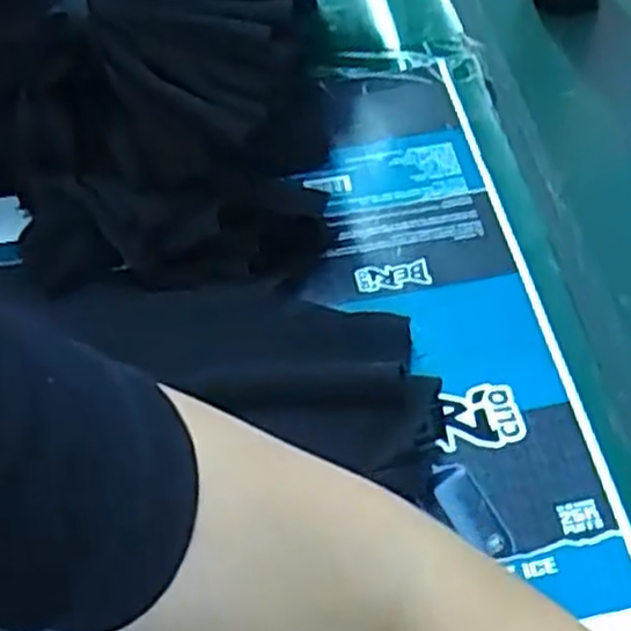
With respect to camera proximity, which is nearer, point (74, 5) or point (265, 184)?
point (74, 5)

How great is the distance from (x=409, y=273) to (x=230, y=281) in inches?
3.94

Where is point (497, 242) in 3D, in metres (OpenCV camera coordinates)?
(0.107, -0.042, 0.505)

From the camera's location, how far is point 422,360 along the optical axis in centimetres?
44.8

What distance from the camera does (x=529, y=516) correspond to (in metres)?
0.386

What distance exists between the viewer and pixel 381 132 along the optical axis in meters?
0.573

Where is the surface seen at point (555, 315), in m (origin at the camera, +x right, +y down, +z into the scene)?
(0.132, 0.000, 0.466)

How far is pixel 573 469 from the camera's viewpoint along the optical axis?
400 millimetres

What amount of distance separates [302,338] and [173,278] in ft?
0.265

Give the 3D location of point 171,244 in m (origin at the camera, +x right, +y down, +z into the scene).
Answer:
(-0.074, -0.036, 0.477)

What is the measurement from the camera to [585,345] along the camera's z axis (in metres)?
0.452

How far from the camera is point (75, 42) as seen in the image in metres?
0.443

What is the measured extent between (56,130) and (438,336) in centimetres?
22.4

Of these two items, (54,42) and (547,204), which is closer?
(54,42)

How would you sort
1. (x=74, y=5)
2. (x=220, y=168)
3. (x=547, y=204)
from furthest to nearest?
(x=547, y=204), (x=220, y=168), (x=74, y=5)

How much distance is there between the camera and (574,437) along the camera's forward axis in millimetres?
412

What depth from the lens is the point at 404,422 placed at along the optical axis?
0.409 metres

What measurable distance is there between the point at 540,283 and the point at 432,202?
3.40 inches

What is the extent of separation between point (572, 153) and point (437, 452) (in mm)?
263

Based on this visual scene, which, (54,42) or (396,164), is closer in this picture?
(54,42)

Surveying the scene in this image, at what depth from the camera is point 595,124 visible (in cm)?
58.2

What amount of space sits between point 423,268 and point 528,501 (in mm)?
155

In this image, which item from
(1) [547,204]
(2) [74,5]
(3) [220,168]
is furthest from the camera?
(1) [547,204]
